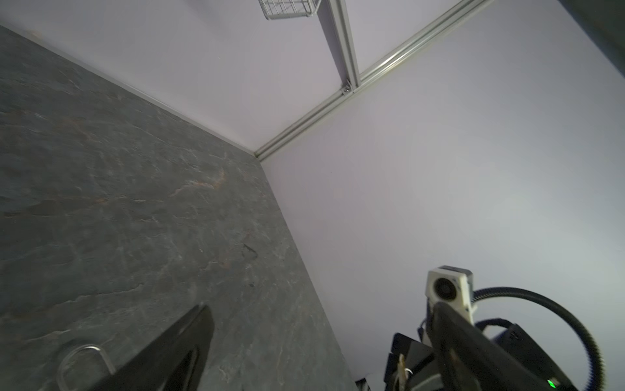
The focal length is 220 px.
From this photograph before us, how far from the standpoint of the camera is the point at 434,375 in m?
0.17

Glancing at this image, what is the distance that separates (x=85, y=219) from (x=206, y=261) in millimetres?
148

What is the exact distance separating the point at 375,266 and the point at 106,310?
0.59 meters

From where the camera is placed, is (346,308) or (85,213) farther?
(346,308)

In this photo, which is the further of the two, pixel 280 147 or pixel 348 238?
pixel 280 147

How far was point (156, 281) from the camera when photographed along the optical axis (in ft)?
0.84

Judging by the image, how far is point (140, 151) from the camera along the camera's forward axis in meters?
0.33

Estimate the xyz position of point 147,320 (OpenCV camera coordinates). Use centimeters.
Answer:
(-17.7, 12.4, 22.9)

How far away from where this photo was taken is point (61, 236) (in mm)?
202

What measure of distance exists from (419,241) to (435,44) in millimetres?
556

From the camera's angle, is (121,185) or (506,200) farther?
(506,200)

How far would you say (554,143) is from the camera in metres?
0.57

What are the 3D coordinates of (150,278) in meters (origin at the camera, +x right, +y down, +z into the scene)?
(-0.191, 0.092, 0.251)

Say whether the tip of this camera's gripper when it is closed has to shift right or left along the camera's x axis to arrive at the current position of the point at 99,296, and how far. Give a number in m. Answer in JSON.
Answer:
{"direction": "left", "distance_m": 0.202}

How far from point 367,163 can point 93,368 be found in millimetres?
652

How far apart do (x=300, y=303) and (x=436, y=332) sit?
1.566ft

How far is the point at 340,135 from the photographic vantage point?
72.0cm

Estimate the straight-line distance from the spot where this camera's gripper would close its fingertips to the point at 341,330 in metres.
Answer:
0.65

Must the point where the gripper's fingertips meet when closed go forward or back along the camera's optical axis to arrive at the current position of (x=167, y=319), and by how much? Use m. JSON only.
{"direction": "forward", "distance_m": 0.151}

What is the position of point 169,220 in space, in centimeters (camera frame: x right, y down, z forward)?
(-20.9, 3.7, 31.1)

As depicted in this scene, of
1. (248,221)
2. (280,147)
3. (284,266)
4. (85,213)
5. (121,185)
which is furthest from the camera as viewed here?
(280,147)

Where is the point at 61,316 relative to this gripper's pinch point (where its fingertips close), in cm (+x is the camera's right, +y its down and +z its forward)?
(-20.7, 4.3, 8.4)

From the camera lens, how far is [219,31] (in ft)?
1.31

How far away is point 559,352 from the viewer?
0.53 meters

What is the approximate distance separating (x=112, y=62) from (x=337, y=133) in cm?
54.4

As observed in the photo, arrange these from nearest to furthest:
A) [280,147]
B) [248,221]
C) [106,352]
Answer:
[106,352] < [248,221] < [280,147]

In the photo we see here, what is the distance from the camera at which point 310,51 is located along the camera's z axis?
0.54m
